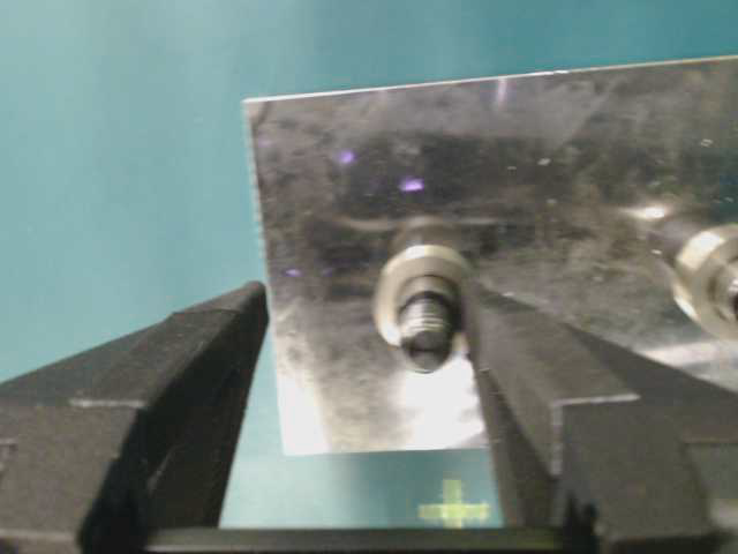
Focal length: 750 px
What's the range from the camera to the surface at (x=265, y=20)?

206 millimetres

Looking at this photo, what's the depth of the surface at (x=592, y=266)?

191 millimetres

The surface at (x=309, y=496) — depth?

244 millimetres

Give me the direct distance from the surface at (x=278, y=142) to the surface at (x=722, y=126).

108 millimetres

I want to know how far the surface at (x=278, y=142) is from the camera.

190 millimetres

